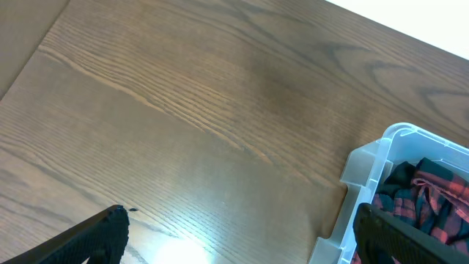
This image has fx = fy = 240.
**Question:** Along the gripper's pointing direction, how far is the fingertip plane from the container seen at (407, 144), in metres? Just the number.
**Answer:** 0.219

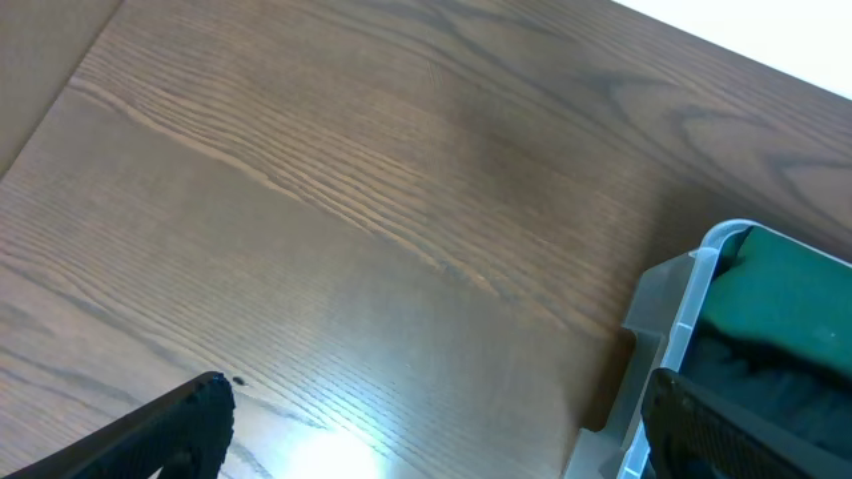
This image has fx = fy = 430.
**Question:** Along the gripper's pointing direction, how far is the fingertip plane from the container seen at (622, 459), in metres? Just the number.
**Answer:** 0.120

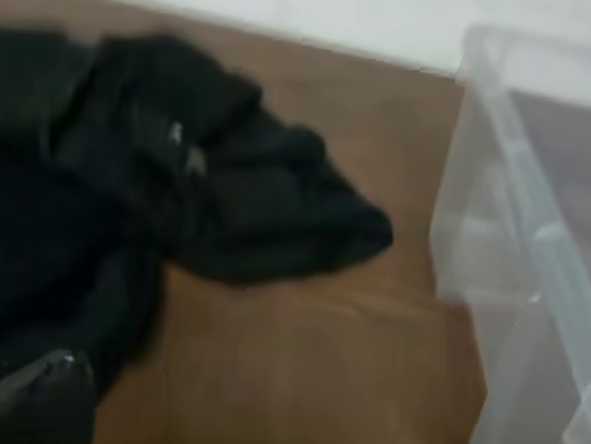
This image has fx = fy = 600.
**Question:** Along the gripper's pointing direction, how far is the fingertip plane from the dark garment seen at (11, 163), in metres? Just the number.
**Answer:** 0.169

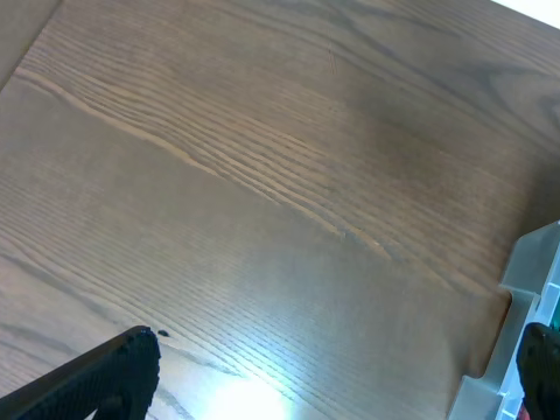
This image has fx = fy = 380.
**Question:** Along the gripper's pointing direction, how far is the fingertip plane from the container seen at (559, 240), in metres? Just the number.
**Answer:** 0.190

